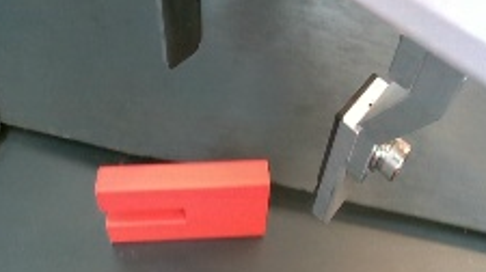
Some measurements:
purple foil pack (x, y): not in the image
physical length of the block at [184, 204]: 10 centimeters
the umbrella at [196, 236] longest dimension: no umbrella visible
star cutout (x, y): not visible
